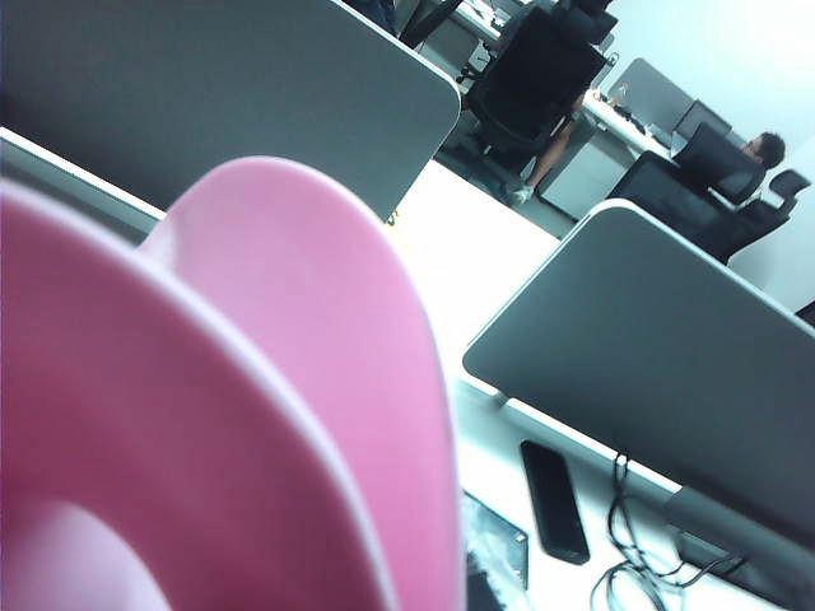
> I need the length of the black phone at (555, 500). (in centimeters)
The longest visible dimension of the black phone at (555, 500) is 16.6 centimetres.
